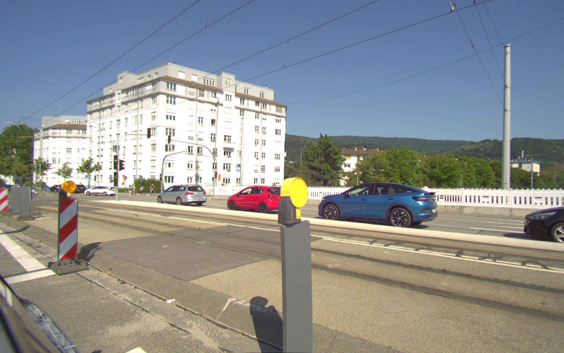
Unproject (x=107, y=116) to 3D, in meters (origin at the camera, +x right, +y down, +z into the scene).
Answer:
(-36.70, -12.50, 63.41)

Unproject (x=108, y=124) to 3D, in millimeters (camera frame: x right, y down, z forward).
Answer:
(-36377, -10573, 63062)

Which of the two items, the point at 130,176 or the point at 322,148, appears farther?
the point at 130,176

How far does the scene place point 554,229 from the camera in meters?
7.80

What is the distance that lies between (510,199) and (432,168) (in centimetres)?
6404

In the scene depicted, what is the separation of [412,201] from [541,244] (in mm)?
3714

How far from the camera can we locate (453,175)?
2683 inches

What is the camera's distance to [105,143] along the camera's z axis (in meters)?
63.8

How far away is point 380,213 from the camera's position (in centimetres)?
1074

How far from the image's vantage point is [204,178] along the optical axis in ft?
187

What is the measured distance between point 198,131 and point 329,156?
83.4ft

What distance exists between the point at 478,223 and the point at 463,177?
64364 millimetres

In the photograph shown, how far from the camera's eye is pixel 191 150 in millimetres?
59899

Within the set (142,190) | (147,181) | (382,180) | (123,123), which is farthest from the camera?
(123,123)

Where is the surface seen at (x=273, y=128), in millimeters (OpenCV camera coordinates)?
(-873, -10519, 67610)

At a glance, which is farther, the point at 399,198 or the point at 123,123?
the point at 123,123

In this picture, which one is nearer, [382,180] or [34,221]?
[34,221]

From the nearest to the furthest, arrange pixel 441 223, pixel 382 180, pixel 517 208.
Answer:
pixel 441 223
pixel 517 208
pixel 382 180

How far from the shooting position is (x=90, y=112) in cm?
6797

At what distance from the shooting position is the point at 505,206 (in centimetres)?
1525

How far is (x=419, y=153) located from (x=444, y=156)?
1107 centimetres

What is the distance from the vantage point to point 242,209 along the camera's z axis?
16.6 metres

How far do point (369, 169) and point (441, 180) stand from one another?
25.6 meters
